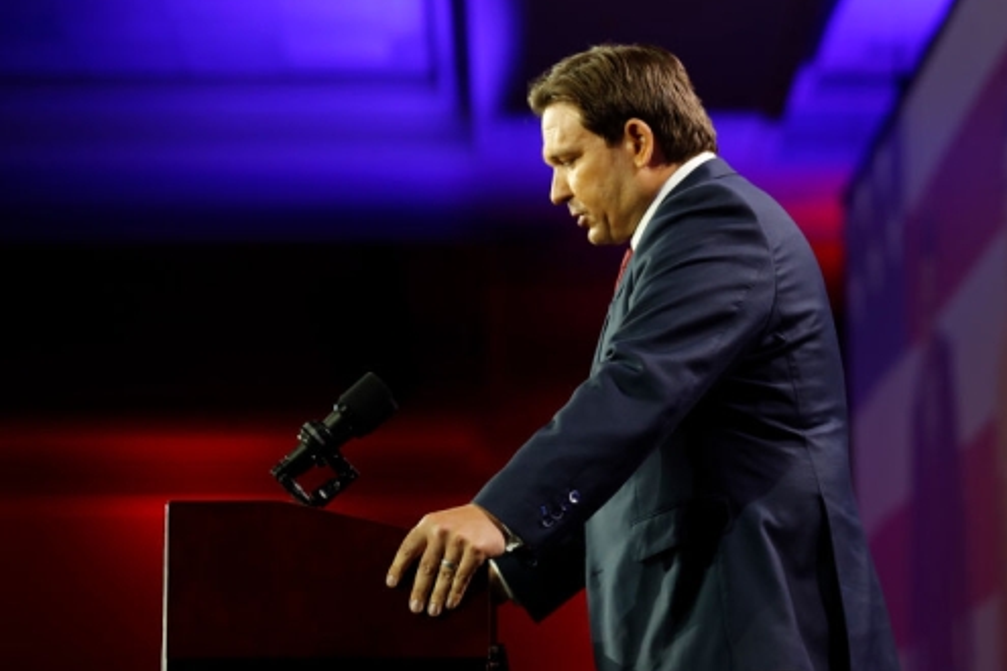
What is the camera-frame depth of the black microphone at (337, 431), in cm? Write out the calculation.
Edges: (289, 492), (391, 390)
Physical span parallel to the image plane: about 18.2 cm
Span in pixels = sqrt((391 - 289)^2 + (492 - 390)^2) = 144 px
Focal length: about 4780 px
Depth = focal length * physical span / span in pixels = 4780 * 18.2 / 144 = 604.1 cm
